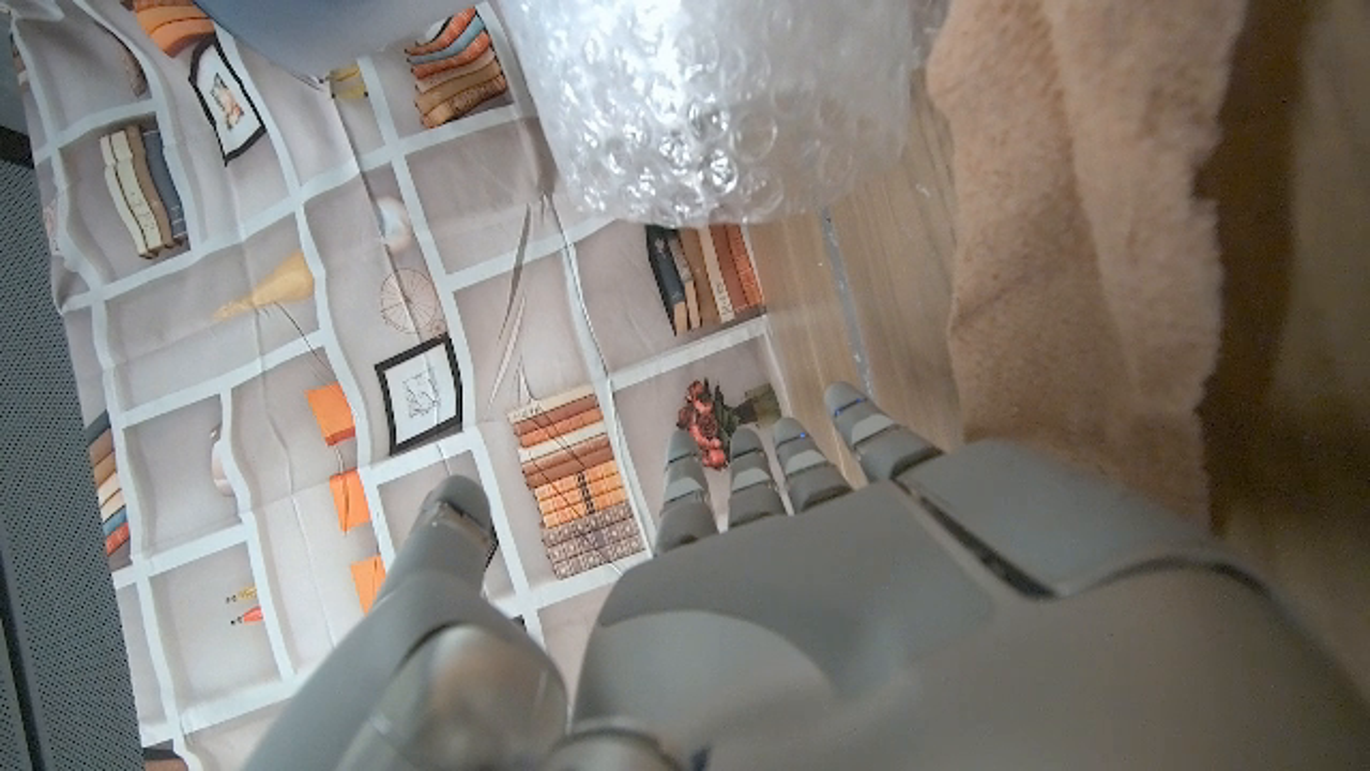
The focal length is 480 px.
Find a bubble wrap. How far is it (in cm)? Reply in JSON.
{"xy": [724, 103], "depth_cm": 10.9}
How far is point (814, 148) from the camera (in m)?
0.11
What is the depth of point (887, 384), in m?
0.23
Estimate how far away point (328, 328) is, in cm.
56.4
